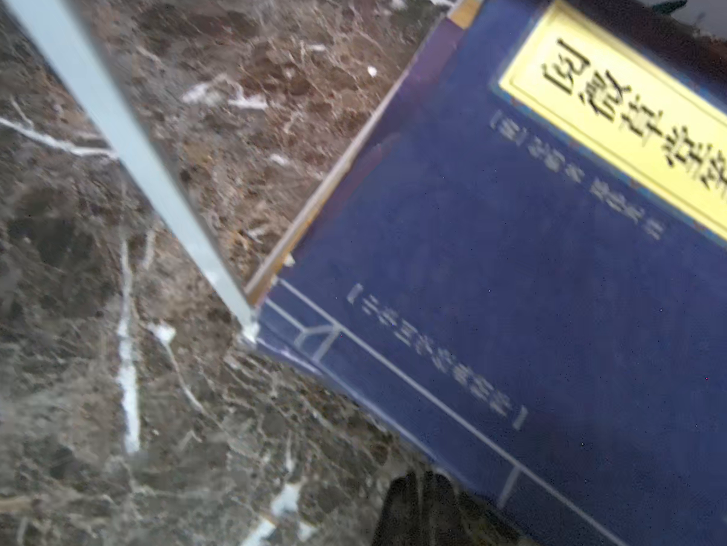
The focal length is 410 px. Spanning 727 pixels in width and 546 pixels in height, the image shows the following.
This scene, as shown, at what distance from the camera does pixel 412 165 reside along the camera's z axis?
0.110 meters

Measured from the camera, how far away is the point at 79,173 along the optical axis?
0.212 meters

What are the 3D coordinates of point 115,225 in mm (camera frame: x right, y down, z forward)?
(-110, -20, 200)

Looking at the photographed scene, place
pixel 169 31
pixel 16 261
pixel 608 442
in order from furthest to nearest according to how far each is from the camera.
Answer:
pixel 169 31
pixel 16 261
pixel 608 442

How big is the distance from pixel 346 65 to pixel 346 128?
0.155 feet

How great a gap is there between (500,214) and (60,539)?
17.2cm

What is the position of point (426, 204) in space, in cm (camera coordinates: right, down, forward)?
(1.7, -1.7, 10.8)

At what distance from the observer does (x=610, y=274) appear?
0.331 feet

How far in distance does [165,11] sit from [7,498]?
0.807 feet

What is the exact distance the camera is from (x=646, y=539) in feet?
0.267

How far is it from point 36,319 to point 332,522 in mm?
140

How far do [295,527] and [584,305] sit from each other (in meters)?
0.120

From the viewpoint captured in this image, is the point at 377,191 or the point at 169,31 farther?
the point at 169,31

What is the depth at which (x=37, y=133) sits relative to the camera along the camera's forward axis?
0.730 feet

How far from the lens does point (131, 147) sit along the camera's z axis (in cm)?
6.9

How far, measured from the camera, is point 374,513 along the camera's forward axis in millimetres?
148

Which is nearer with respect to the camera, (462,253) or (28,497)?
(462,253)

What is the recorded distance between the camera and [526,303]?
100 millimetres

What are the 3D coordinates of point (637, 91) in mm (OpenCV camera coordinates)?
(81, -50, 110)

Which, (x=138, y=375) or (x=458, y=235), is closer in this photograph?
(x=458, y=235)

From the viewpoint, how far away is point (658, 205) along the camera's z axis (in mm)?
104

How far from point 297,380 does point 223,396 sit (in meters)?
0.028

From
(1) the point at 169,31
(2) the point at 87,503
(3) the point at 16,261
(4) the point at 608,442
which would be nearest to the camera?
(4) the point at 608,442
